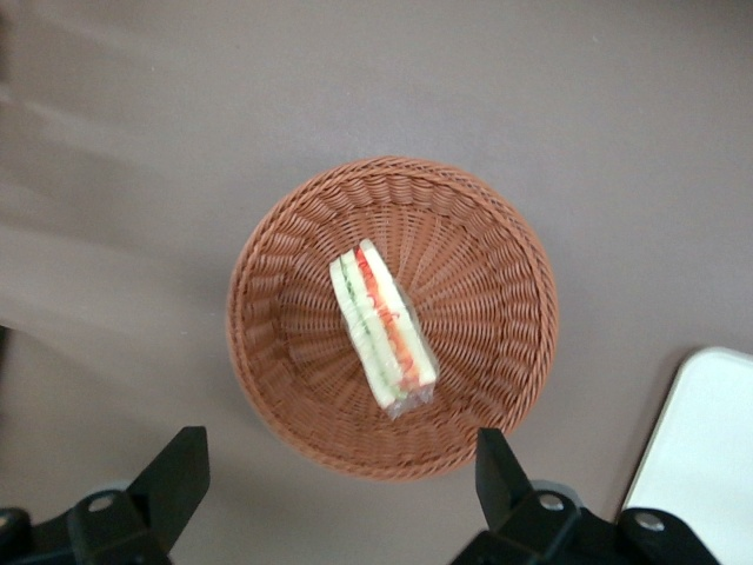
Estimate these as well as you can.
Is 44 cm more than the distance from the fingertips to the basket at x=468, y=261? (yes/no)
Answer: Yes
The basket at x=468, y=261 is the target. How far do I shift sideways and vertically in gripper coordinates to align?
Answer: 9.9 cm right / 3.2 cm up
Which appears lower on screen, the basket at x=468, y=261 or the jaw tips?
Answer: The jaw tips
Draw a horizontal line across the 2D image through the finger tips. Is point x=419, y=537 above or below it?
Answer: Below
